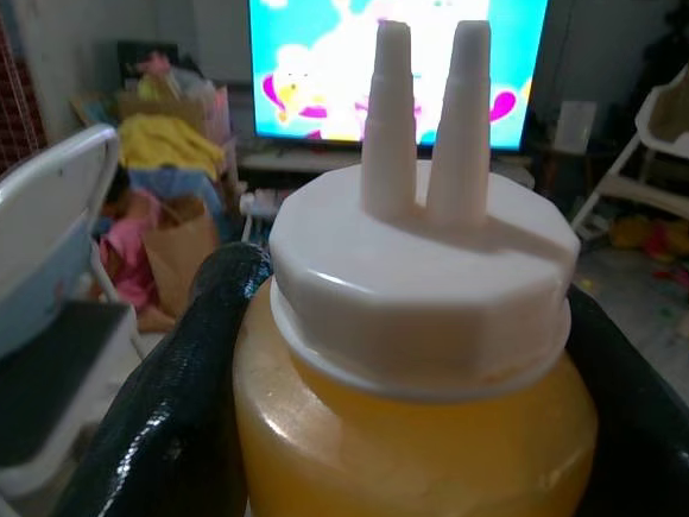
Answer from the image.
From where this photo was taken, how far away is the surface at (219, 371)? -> 61 mm
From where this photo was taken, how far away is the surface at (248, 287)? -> 71 mm
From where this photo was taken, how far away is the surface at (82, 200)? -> 749 mm
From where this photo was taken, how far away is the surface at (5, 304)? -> 662 mm
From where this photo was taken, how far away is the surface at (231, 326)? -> 65 mm
